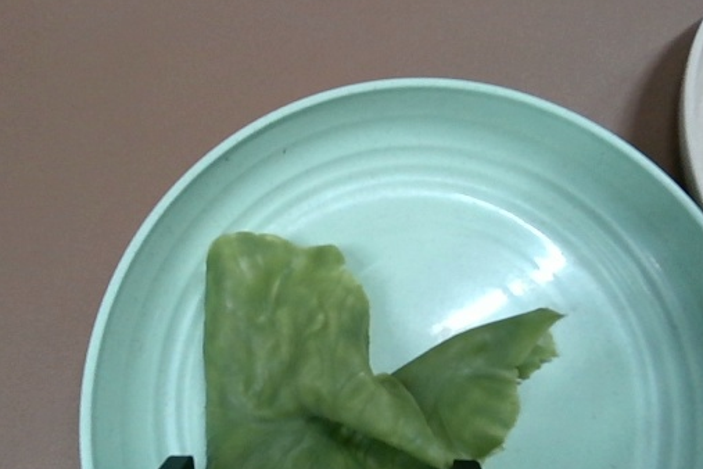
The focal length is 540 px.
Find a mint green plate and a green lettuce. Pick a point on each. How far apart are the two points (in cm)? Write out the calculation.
Mint green plate: pixel (477, 204), depth ≈ 18.3 cm
Green lettuce: pixel (332, 454), depth ≈ 15.4 cm
Gap across the image ≈ 9.0 cm
Depth gap = 18.3 - 15.4 = 2.9 cm
Straight-line distance = √(gap across the image² + depth gap²) = √(9.0² + 2.9²) = 9.5 cm
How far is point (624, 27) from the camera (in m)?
0.214
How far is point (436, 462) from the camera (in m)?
0.146
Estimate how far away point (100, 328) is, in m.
0.152
